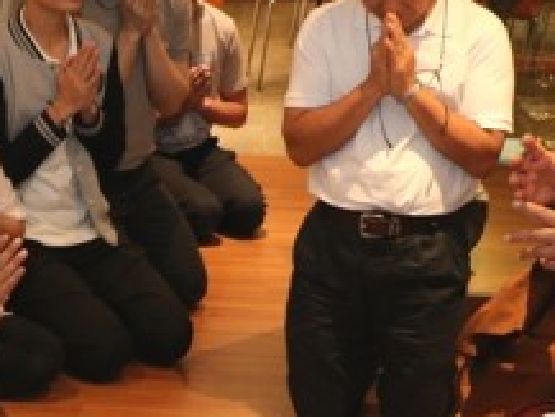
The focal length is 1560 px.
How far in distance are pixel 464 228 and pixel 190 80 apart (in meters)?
1.20

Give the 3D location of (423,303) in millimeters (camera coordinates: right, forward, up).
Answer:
(340, 3677, -222)

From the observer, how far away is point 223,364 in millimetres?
4183

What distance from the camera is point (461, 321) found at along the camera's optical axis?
3738mm

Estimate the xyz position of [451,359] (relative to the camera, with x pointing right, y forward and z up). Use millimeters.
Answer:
(408, 3706, -356)

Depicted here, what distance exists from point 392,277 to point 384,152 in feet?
0.97

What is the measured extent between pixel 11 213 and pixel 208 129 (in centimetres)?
191

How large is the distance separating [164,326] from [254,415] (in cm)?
38

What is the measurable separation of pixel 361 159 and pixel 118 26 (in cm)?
96

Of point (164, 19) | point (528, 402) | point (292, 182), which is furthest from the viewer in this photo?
point (292, 182)

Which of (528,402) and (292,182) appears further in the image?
(292,182)

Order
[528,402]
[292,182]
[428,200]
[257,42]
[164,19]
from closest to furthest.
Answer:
[528,402]
[428,200]
[164,19]
[292,182]
[257,42]

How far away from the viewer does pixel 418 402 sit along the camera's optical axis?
369 centimetres

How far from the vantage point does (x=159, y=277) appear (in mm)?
4279

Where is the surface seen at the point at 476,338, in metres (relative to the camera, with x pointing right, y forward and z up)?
(0.41, 3.28, -0.27)

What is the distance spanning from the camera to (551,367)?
3.08 meters

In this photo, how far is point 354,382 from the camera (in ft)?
12.4

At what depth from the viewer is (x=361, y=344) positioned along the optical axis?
12.4 feet

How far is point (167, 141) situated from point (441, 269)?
6.07ft

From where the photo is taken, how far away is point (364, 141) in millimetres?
3605

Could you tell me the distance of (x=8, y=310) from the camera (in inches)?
160

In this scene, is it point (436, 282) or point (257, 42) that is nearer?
point (436, 282)

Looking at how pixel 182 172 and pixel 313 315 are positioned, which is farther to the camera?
pixel 182 172
